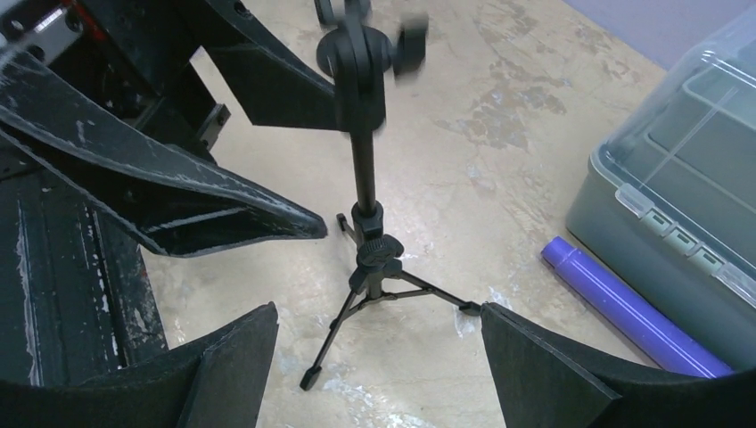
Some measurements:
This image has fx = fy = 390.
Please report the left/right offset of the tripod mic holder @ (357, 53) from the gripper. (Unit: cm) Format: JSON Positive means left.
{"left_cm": 0.7}

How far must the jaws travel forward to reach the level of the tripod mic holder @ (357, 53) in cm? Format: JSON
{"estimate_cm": 5.7}

